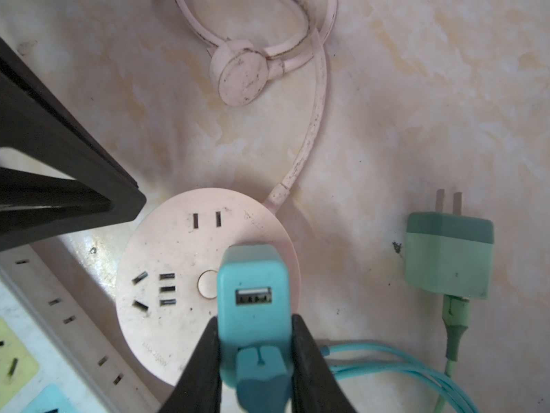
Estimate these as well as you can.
* **depth of the point at (447, 27):** 8 inches
* **distance from camera to the point at (307, 175):** 7 inches
* **camera range to the point at (162, 277):** 5 inches
